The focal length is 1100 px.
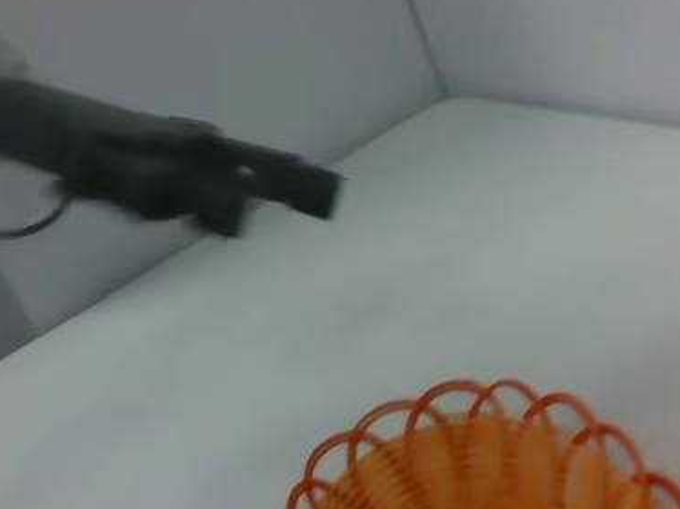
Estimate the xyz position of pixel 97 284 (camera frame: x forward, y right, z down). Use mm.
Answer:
(911, -203, 25)

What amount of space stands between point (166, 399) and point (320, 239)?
18.8 cm

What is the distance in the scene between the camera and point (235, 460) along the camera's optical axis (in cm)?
58.0

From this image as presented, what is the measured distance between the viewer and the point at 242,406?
0.630m

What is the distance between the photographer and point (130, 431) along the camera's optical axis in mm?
661

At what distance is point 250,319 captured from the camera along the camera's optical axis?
73.4 centimetres

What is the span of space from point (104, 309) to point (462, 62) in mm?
368

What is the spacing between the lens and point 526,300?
1.988ft

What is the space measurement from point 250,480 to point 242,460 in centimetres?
2.1

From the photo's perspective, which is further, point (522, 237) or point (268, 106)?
point (268, 106)

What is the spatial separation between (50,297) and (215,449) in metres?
0.352

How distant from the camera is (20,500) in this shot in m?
0.641

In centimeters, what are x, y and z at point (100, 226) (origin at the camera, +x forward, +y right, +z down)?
(90.3, -19.8, -2.4)

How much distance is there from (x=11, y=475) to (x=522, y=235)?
348mm

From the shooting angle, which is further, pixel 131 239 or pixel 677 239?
pixel 131 239

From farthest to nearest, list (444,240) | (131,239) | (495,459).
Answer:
(131,239) → (444,240) → (495,459)

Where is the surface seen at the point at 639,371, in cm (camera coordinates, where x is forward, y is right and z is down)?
(50.8, 13.4, 5.3)

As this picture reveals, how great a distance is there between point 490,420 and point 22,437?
1.247ft

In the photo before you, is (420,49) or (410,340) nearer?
(410,340)

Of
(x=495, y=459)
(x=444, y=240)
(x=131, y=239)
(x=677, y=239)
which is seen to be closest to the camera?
(x=495, y=459)

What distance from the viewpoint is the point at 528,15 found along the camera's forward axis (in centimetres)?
82.9

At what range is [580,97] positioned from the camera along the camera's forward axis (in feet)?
2.695

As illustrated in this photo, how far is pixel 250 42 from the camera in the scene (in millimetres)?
927
